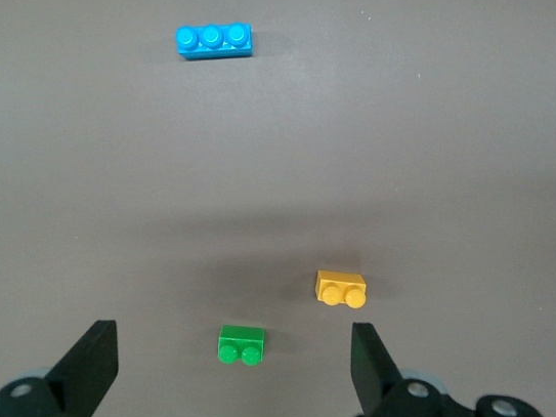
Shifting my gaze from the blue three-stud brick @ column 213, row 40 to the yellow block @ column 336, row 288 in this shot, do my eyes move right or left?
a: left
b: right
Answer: b
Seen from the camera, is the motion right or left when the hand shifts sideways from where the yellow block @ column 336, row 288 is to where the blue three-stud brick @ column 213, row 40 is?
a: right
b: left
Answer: b
